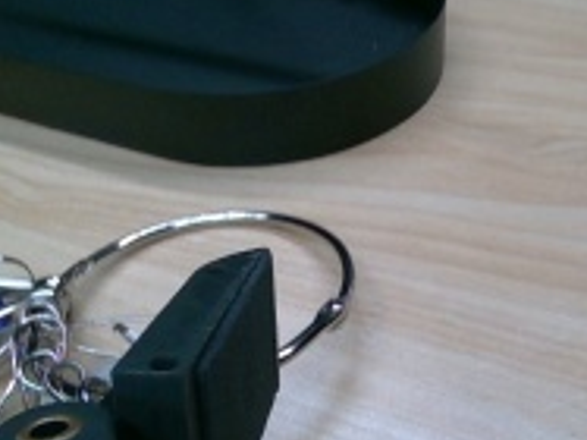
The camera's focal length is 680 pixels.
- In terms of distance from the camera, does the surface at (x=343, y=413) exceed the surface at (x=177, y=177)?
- No.
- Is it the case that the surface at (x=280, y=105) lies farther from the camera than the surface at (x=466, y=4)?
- No.
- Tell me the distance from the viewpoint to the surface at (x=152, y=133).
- 10.0 inches.
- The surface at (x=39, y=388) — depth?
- 6.4 inches.
